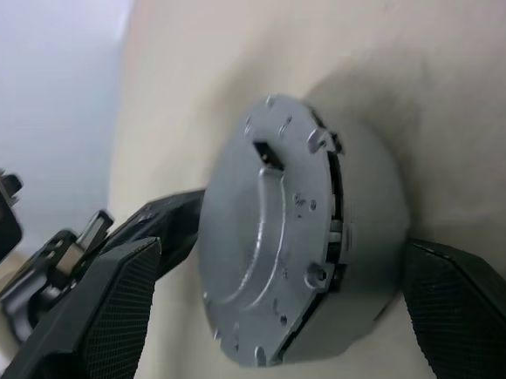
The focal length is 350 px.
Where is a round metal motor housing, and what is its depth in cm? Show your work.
Location: (305, 219)
Edges: (281, 361), (321, 119)
Size in pixels = sqrt((321 - 281)^2 + (361 - 119)^2) = 245 px
Actual size ≈ 6.4 cm
Distance from the camera = focal length * actual size / size in pixels = 350 * 6.4 / 245 = 9.1 cm
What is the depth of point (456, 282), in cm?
7.0
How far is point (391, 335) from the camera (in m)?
0.100
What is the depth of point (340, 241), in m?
0.080
